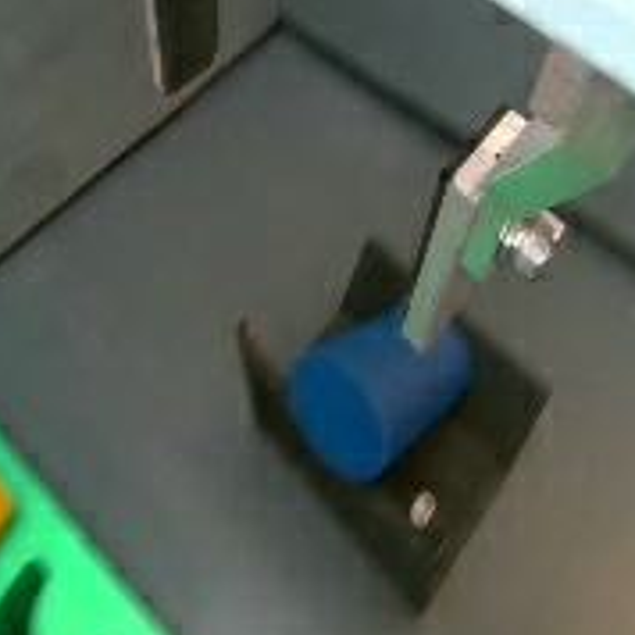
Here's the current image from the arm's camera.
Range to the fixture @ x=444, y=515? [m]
0.302 metres
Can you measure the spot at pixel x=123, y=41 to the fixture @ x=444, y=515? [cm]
35.1 centimetres
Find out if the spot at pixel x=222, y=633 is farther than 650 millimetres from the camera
nope
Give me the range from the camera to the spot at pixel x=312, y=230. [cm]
40.0 centimetres
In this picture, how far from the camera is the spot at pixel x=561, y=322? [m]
0.362 metres
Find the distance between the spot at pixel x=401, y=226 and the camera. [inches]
15.7 inches
